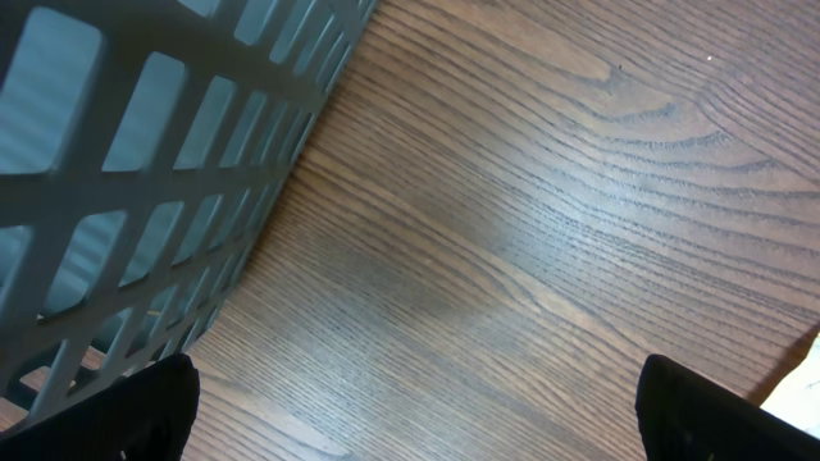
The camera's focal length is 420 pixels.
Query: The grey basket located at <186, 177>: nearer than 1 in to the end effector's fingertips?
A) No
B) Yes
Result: A) No
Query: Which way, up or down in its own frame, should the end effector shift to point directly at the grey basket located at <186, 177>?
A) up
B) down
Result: A) up
